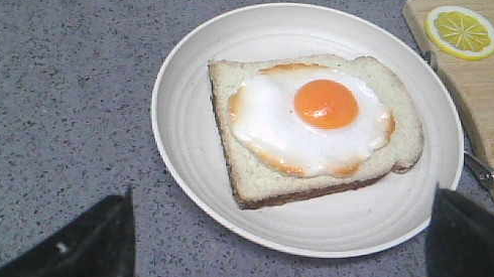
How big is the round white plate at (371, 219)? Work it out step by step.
Actual size ≈ 19.6 cm
Opposite edges: (156, 80), (458, 180)
Size in the image = sqrt((458 - 156)^2 + (180 - 80)^2) = 318 px
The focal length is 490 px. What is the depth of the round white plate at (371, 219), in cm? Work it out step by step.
Depth = focal length * actual size / size in the image = 490 * 19.6 / 318 = 30.2 cm
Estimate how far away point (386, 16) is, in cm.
42.5
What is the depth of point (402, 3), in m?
0.439
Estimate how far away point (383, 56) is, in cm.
36.5
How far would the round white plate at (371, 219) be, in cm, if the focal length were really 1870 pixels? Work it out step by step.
Depth = focal length * actual size / size in the image = 1870 * 19.6 / 318 = 115.3 cm
